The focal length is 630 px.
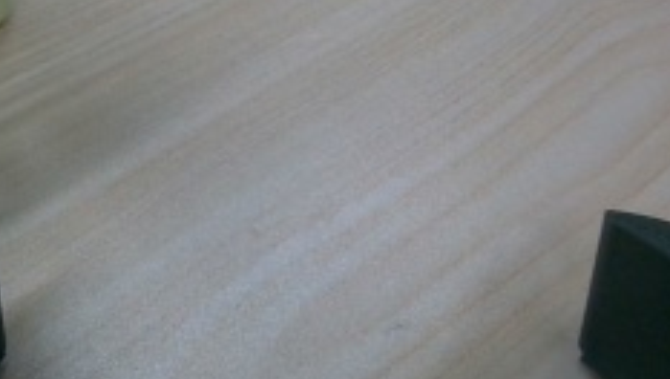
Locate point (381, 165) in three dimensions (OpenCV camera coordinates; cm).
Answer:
(0.8, -0.5, 11.9)

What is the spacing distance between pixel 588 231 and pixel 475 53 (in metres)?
0.045

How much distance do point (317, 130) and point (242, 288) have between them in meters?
0.036

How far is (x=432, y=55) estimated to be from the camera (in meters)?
0.136

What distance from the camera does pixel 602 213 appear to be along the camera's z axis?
0.393ft

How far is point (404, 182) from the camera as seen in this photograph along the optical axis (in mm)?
117

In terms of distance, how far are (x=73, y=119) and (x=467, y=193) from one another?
75mm

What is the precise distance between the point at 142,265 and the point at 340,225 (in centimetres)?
3.5

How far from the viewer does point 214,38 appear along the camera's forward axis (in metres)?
0.131

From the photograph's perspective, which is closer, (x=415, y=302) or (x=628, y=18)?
(x=415, y=302)

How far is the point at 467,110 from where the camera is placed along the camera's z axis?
0.423ft

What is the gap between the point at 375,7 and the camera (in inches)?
5.63

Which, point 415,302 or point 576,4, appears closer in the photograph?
point 415,302

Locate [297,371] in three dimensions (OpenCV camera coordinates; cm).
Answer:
(-0.6, 2.8, 9.6)

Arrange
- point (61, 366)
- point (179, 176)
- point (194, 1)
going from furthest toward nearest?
point (194, 1) → point (179, 176) → point (61, 366)

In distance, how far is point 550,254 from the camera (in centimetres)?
11.3

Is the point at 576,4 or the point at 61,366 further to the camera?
the point at 576,4

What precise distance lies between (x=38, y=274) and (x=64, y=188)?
0.017m

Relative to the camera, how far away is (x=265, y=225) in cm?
10.9

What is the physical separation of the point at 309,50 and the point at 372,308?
0.192 feet

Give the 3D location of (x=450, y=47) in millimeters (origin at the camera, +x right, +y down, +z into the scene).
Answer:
(24, -30, 138)

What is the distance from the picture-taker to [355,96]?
0.128 meters

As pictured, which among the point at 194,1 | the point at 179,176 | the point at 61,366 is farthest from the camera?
the point at 194,1
